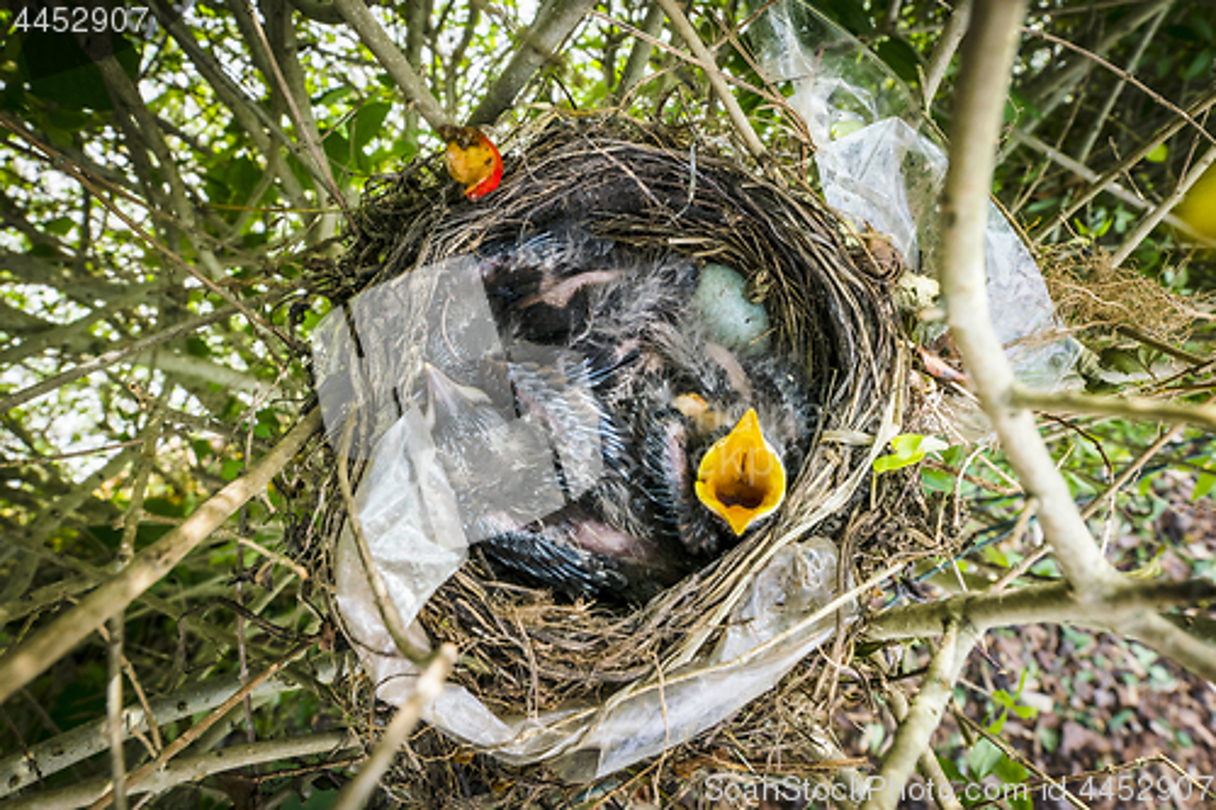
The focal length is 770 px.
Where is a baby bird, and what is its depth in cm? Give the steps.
Location: (609, 422)
Opposite edges: (448, 324), (764, 524)
Size in the image = √((764 - 448)² + (524 - 324)²) = 374 px
Actual size ≈ 10.1 cm
Distance from the camera = focal length · actual size / size in the image = 770 · 10.1 / 374 = 20.8 cm
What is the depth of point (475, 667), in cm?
16.2
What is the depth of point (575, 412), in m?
0.206
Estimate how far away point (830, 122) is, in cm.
18.8
